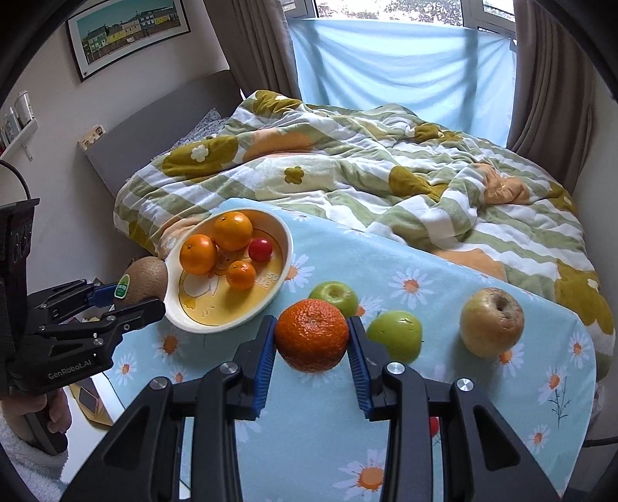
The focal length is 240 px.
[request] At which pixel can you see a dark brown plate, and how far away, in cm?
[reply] dark brown plate not visible
[request] For the log: distance between the spot at pixel column 297, row 158 and the spot at pixel column 372, row 257? I need it in cm.
[reply] 57.2
[request] What's the range from the camera to the spot at pixel column 233, row 410? I need it in cm.
[reply] 6.5
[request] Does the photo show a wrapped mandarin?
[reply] no
